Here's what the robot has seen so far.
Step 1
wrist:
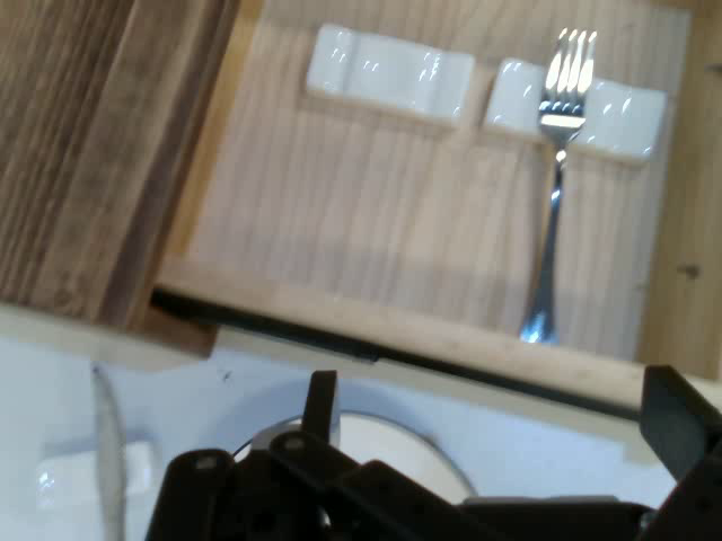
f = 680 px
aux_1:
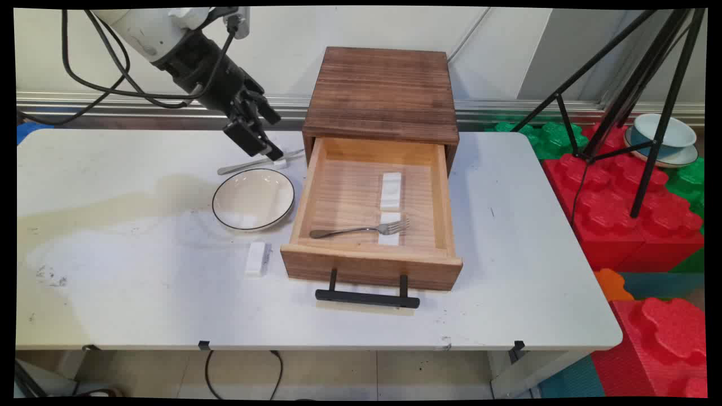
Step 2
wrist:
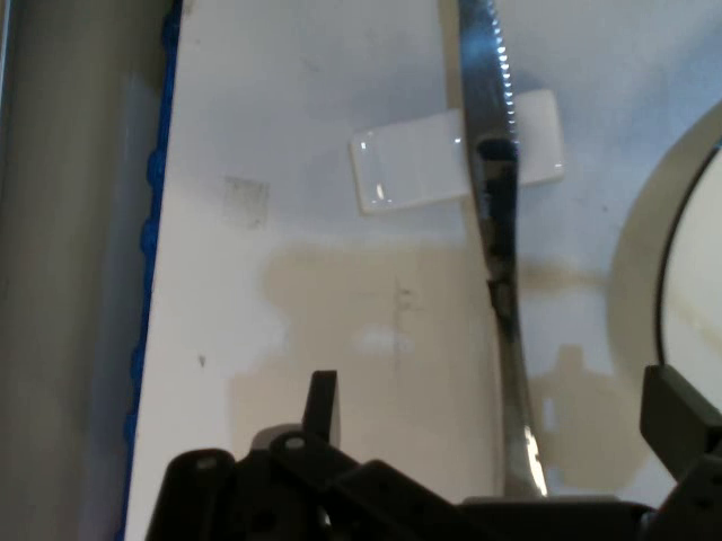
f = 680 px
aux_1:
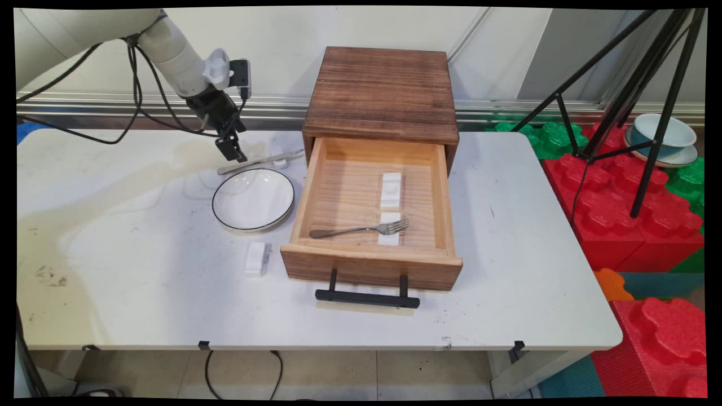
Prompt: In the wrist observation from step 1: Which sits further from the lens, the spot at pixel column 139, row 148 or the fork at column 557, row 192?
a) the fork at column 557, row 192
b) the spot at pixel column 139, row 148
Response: a

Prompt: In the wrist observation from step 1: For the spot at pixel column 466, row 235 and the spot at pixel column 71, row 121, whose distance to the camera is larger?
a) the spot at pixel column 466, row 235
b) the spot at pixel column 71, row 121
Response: a

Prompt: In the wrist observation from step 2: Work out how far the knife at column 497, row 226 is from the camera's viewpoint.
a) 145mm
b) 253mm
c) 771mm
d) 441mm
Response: b

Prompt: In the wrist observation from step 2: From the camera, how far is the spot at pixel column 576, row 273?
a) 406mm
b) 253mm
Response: b

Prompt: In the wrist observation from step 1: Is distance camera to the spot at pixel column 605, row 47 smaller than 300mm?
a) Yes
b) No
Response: b

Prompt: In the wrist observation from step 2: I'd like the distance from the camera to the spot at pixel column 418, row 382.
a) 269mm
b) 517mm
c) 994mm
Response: a

